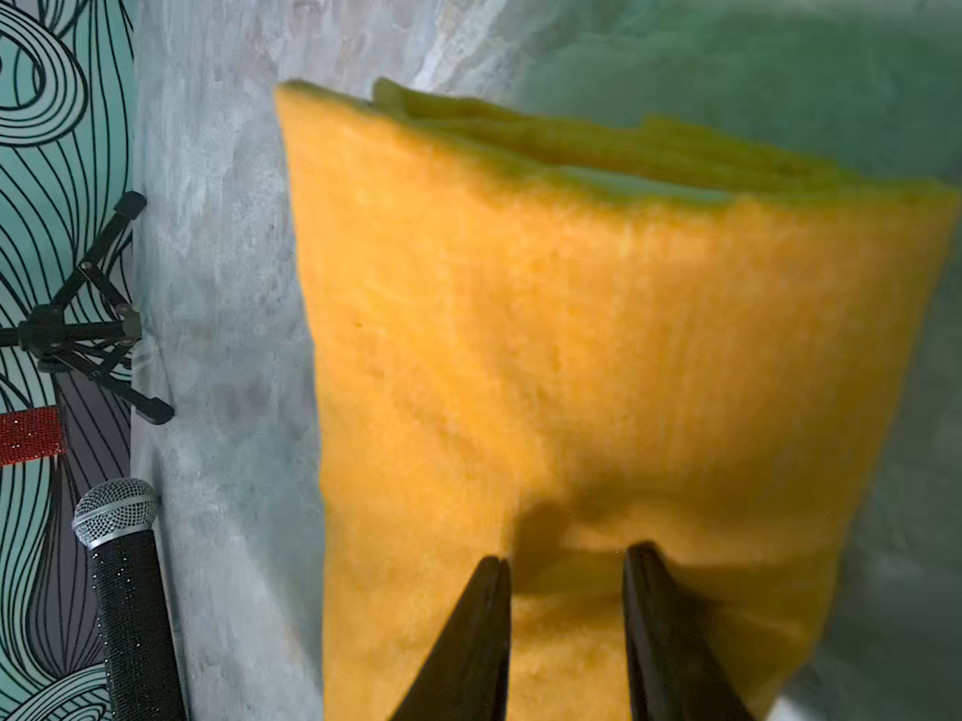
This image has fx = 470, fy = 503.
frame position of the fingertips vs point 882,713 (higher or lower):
Higher.
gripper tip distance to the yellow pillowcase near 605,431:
0.033 meters.
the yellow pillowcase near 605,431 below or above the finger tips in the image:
Above.
